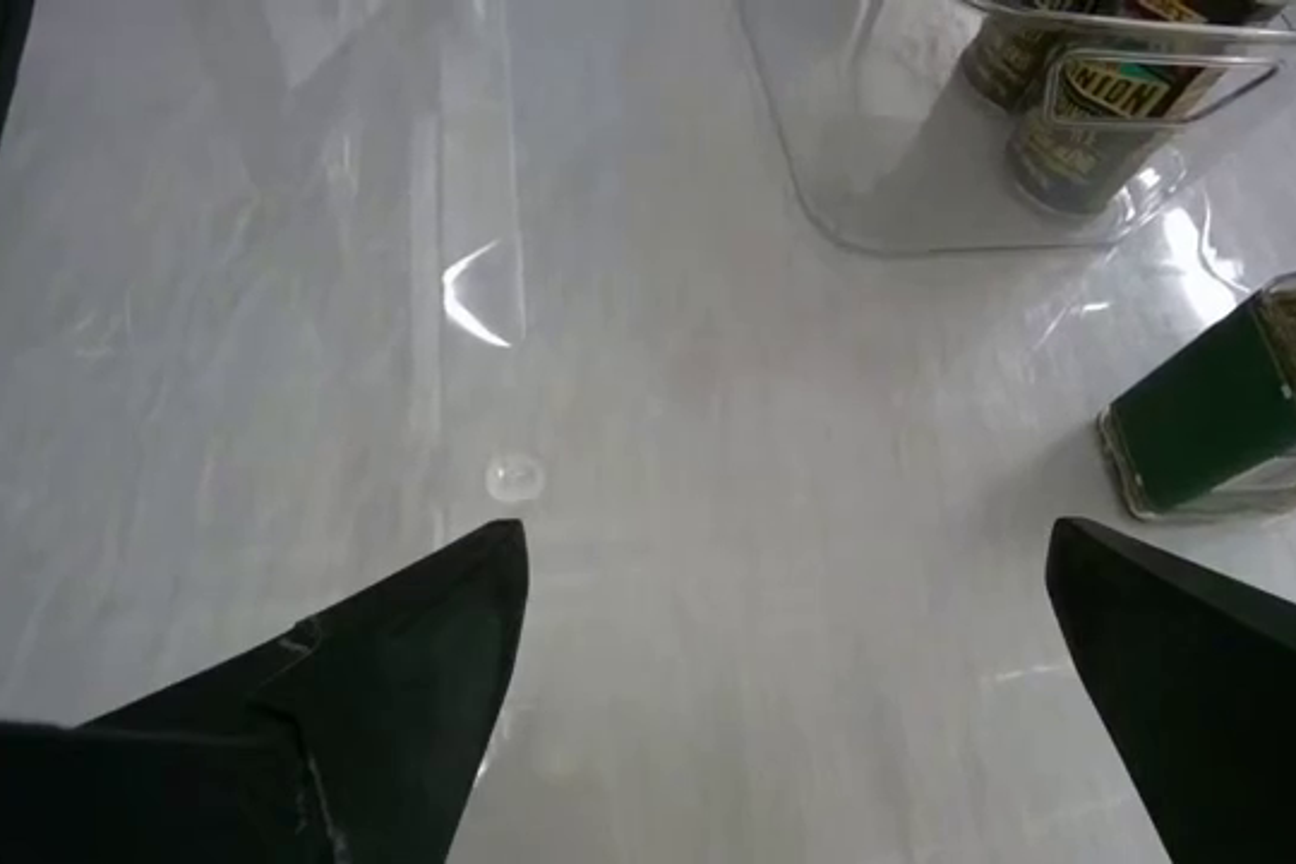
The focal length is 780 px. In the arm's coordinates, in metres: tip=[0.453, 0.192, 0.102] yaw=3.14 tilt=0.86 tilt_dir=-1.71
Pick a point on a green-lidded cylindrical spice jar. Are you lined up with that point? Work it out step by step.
Green-lidded cylindrical spice jar: pixel (1002, 61)
Going straight down, the gripper lands at: (703, 699)
Gap right in the picture ≈ 0.117 m
Gap up in the picture ≈ 0.253 m
Picture right, in the arm's axes = (cos(yaw), sin(yaw)) = (cos(3.14), sin(3.14)) = (-1.000, 0.002)
Picture up, in the arm's axes = (-sin(yaw), cos(yaw)) = (-0.002, -1.000)
Move = gap right × picture right + gap up × picture up = 0.117 × (-1.000, 0.002) + 0.253 × (-0.002, -1.000) = (-0.118, -0.253) m
Target = tip + move = (0.453, 0.192) + (-0.118, -0.253) = (0.335, -0.061) m
Distance to move = √((-0.118)² + (-0.253)²) = 0.279 m
Lined up (within 0.02 m)? 0.279 ≥ 0.02, so no
